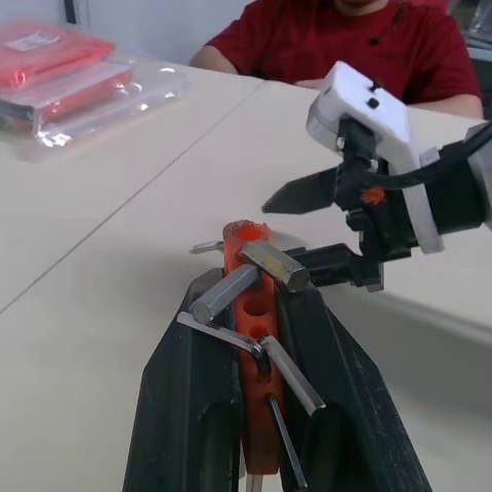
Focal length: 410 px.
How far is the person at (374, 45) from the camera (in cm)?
86.4
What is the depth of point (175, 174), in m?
0.38
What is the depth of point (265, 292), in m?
0.08
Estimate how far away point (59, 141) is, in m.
0.39
